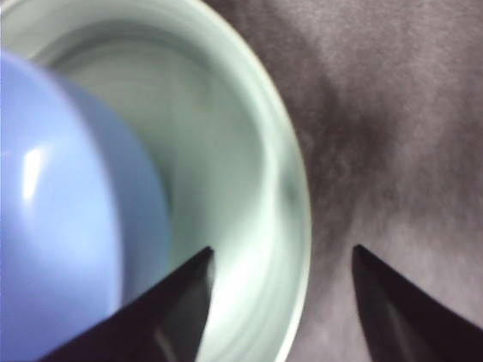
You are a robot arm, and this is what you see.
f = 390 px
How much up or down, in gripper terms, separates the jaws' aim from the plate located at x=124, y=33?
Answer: Up 6.4 centimeters.
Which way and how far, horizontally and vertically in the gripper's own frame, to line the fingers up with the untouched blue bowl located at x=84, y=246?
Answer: Left 9.3 centimeters, then down 2.9 centimeters.
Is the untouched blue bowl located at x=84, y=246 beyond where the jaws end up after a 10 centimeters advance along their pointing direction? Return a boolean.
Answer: False
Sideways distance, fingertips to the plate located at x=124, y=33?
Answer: Left 7.5 centimeters.
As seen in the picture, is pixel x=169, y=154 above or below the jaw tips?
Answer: Above.
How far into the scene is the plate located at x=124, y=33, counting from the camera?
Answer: About 18.4 centimeters.
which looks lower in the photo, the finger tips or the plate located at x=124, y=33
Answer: The finger tips.
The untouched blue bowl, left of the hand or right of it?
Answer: Left.
